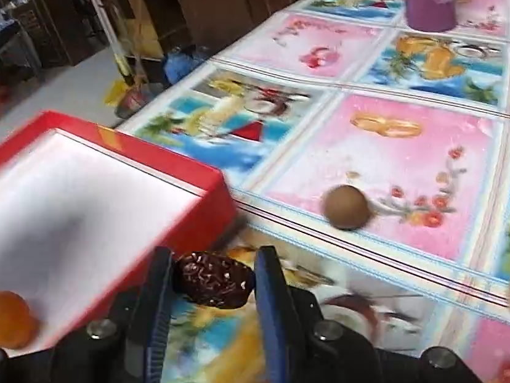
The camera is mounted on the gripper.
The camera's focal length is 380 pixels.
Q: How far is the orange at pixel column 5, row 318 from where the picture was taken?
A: The depth is 15.8 cm.
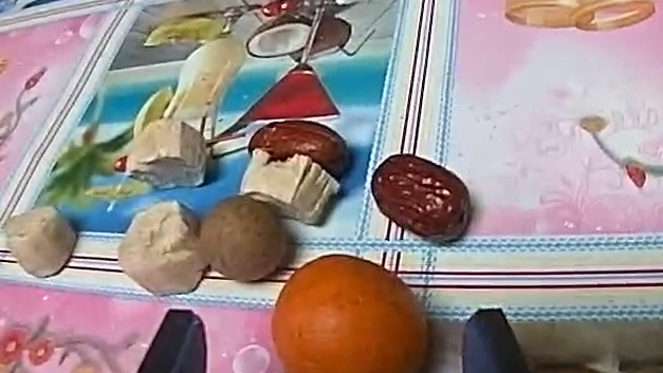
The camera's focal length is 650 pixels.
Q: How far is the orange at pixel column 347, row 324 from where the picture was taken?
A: The depth is 12.5 cm.
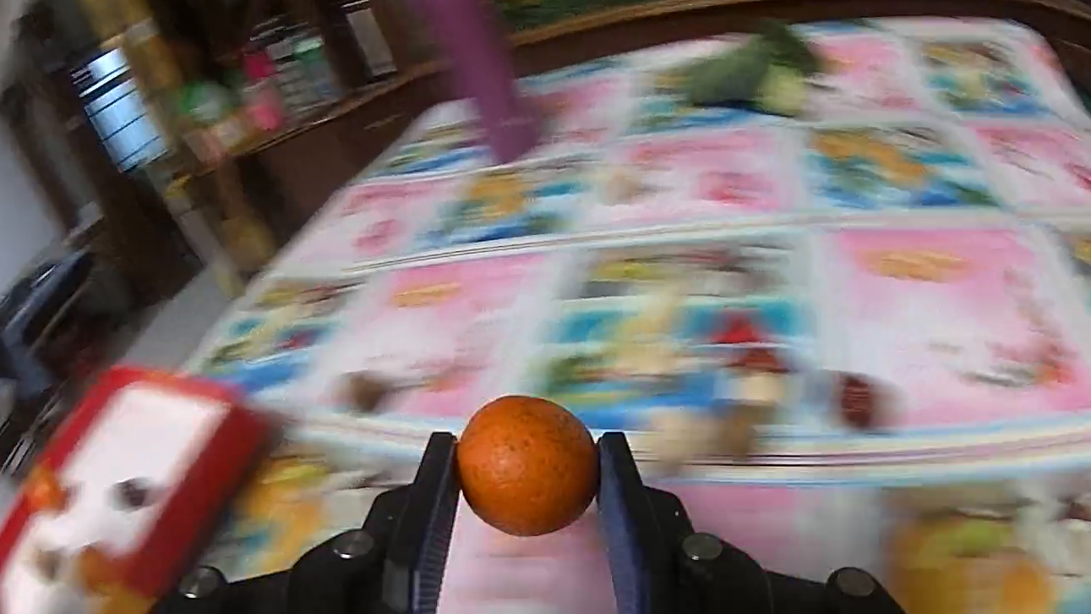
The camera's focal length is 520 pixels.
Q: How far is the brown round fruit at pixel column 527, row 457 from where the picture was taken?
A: The depth is 10.4 cm.
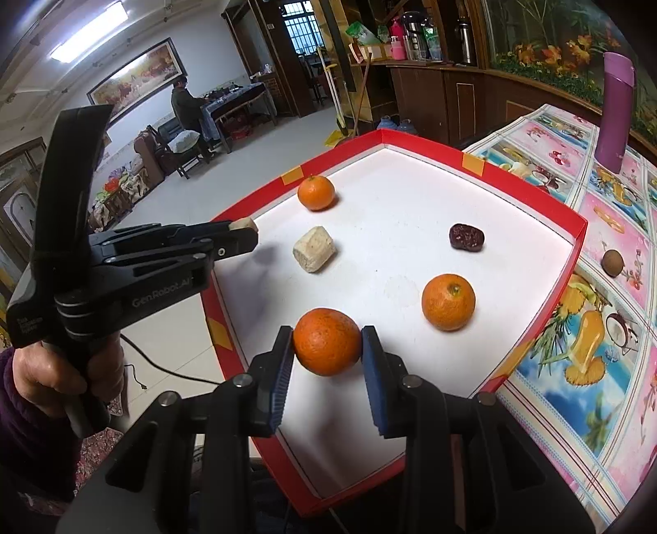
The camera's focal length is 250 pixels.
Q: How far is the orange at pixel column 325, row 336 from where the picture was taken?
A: The depth is 10.4 cm.
